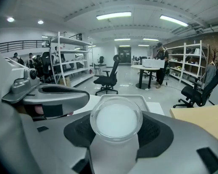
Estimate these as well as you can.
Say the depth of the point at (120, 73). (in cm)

approximately 395.8 centimeters

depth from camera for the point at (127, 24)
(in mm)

approximately 2338 millimeters

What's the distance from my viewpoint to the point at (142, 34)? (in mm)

approximately 3361 millimeters

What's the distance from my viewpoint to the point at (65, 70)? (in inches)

approximately 101.4 inches

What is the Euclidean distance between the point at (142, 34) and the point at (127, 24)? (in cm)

approximately 190.6 centimeters

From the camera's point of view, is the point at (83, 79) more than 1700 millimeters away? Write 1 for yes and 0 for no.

1

